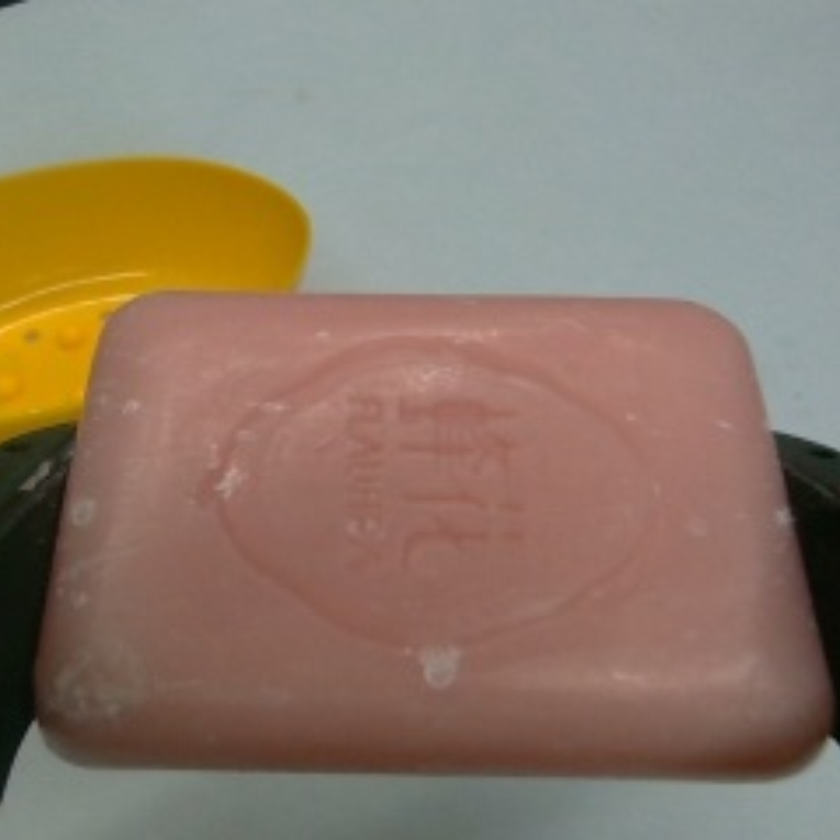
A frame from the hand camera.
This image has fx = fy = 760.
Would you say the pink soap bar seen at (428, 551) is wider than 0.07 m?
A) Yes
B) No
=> B
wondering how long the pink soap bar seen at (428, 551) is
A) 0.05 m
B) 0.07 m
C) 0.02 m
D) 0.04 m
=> B
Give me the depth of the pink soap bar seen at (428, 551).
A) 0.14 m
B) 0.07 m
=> B
